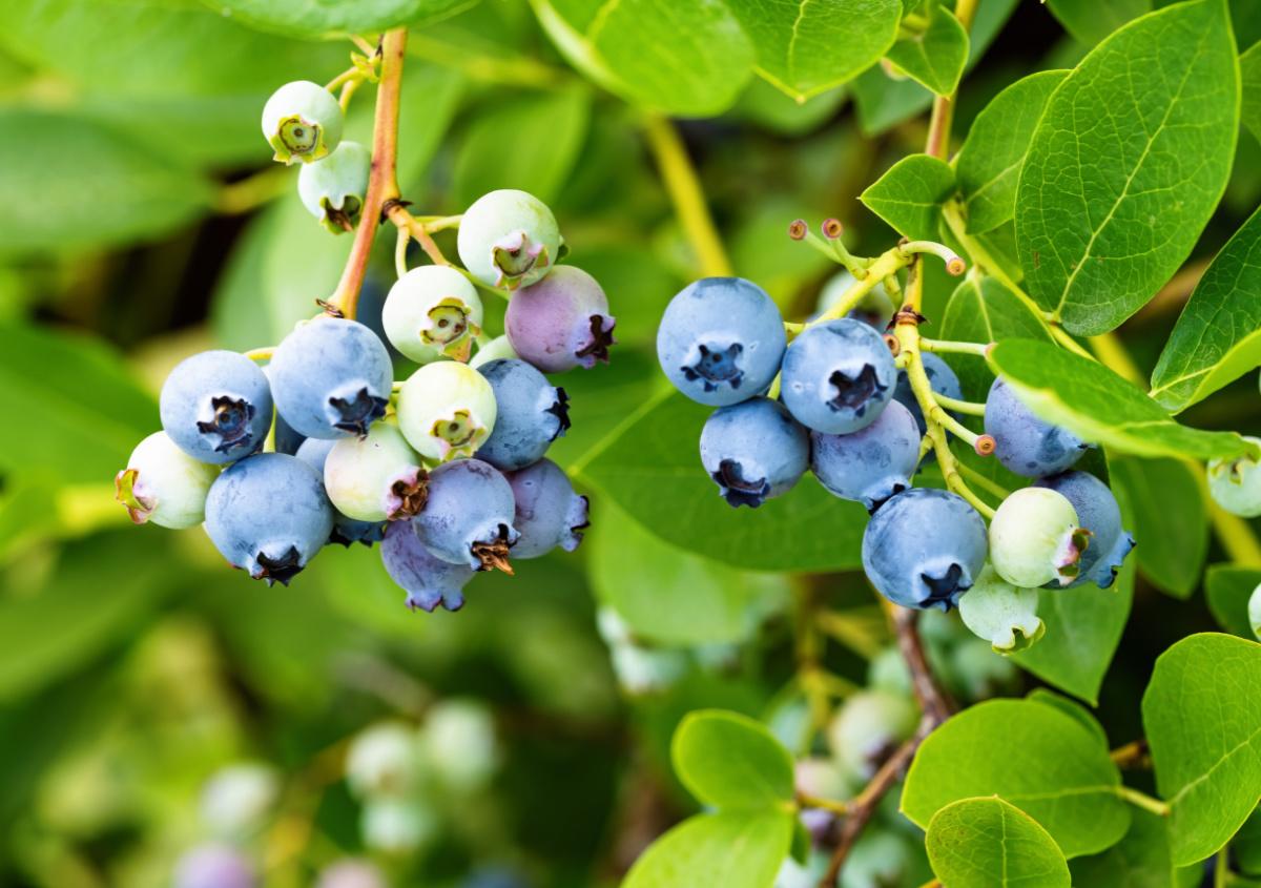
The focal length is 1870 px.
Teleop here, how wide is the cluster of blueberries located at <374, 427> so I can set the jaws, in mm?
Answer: 59 mm
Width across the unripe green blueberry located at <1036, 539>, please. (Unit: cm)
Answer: 1.1 cm
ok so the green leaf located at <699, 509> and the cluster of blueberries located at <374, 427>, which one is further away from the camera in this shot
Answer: The green leaf
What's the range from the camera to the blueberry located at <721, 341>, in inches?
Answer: 8.3 in
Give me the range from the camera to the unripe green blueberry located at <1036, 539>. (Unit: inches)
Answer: 8.1 in
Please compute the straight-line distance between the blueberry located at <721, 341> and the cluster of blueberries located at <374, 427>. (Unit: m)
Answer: 0.042 m
